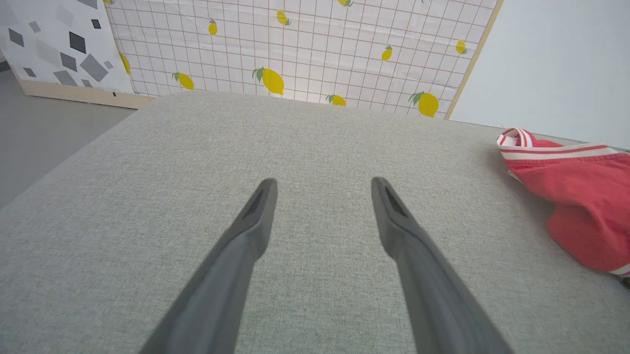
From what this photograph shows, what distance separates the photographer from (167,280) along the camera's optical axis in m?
0.159

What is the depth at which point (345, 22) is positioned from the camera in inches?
27.40

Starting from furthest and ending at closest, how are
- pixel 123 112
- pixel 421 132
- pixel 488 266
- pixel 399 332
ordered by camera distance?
pixel 123 112 > pixel 421 132 > pixel 488 266 > pixel 399 332

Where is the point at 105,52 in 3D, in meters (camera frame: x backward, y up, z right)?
(-0.802, 0.398, -0.714)

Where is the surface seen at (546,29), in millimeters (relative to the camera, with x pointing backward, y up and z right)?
(-787, 481, 809)

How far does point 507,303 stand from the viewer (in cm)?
16.3

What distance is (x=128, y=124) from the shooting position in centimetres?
31.2

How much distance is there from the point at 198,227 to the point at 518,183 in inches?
13.43

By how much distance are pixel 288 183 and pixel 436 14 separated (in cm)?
72.1

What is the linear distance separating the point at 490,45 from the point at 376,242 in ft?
3.272

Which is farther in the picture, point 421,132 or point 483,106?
point 483,106

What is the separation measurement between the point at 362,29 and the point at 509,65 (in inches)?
23.84

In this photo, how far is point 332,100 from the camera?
843 millimetres

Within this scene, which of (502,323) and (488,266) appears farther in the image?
(488,266)

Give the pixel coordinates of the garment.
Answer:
[585,196]

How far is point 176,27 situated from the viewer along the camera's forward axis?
739 mm

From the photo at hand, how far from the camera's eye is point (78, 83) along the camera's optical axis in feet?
2.897

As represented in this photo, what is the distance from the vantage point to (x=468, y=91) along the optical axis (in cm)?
94.1
